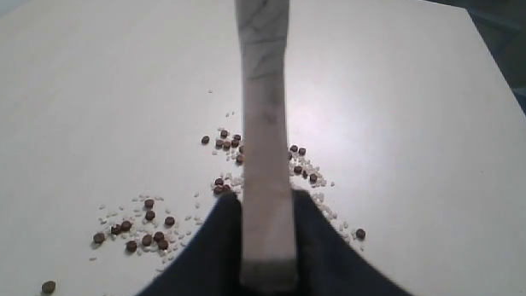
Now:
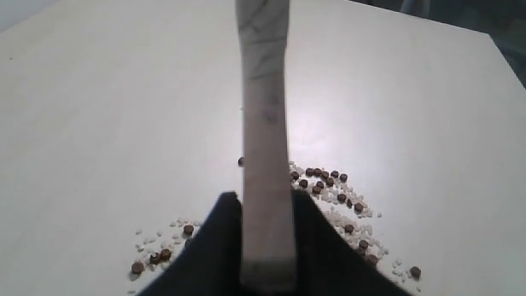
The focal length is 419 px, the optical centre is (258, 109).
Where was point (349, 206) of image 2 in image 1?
[305, 177]
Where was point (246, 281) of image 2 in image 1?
on the gripper
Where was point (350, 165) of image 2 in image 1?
[310, 139]
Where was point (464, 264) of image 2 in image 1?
[409, 225]
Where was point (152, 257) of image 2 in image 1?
[113, 228]
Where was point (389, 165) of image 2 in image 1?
[348, 138]
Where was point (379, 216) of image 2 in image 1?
[332, 185]
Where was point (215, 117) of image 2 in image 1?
[183, 100]
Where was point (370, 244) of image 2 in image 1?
[320, 210]
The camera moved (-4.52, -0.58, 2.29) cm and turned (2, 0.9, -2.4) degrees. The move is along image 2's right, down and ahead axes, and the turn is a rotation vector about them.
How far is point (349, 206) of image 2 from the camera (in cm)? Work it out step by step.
Match in image 1: (305, 177)
Lens distortion: small
Without the rotation = (305, 177) rotated by (-2, -0.9, 2.4) degrees = (295, 194)
Shift in x = 295 − 349 = -54 px
Pixels from centre = 295 − 258 = 37 px
Depth = (focal length × move right − pixels from centre × move ahead) ÷ shift = (419 × (-4.52) − 37 × 2.29) ÷ (-54) = (-1893.88 − 84.73) ÷ (-54) = -1978.61 ÷ (-54) = 36.6 cm
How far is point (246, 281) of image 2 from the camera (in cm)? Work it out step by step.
Match in image 1: it moves with the camera, so can't triangulate
Estimated depth ≈ 8.0 cm
